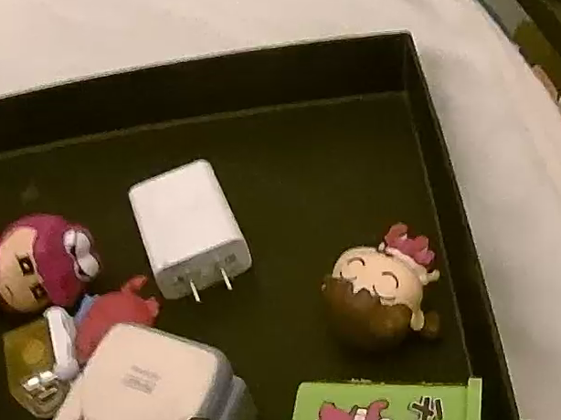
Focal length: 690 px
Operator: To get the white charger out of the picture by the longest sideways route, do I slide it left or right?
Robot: right
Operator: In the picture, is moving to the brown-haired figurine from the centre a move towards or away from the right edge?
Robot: towards
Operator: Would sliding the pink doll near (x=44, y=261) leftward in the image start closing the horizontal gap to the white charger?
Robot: no
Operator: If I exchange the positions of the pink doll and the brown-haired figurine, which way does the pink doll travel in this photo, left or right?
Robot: right
